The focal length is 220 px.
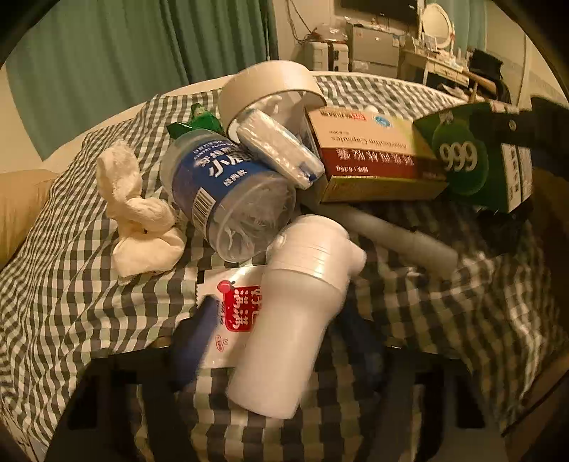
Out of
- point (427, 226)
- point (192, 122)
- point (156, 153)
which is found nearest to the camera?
point (427, 226)

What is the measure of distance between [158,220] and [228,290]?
0.201 feet

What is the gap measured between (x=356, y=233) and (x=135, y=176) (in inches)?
5.66

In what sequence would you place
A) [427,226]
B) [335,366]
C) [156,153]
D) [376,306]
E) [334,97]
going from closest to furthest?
[335,366] → [376,306] → [427,226] → [156,153] → [334,97]

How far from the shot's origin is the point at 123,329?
12.1cm

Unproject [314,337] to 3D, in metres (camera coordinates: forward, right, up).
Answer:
(0.084, 0.016, -0.039)

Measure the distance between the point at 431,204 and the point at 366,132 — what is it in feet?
0.285

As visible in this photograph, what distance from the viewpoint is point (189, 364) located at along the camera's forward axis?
7.2 centimetres

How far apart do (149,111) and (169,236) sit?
0.319 m

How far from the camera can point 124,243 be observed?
0.378 feet

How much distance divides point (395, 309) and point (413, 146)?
120 mm

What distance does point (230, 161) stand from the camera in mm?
113

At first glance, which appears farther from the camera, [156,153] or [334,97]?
[334,97]

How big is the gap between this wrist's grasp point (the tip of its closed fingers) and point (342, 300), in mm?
50

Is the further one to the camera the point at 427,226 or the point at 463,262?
the point at 427,226

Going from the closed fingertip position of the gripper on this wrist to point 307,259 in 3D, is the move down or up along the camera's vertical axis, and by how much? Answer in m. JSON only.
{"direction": "up", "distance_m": 0.028}

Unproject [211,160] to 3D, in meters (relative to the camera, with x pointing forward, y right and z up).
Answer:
(0.114, -0.037, 0.047)

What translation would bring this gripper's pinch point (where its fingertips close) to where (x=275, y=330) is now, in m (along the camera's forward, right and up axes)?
(-0.048, 0.000, 0.000)

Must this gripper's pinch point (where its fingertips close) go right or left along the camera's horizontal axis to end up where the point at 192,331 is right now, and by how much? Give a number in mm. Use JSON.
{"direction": "left", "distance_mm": 35}

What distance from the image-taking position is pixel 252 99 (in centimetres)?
11.4

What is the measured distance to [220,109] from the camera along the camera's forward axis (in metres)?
0.131

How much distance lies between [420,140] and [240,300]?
0.181m

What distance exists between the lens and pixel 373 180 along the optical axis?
0.384ft

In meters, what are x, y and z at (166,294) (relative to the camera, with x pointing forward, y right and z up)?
(0.131, -0.074, -0.034)

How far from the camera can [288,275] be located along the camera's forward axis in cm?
8.7

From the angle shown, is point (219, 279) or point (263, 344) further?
point (219, 279)

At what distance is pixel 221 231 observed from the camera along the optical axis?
11.0 cm
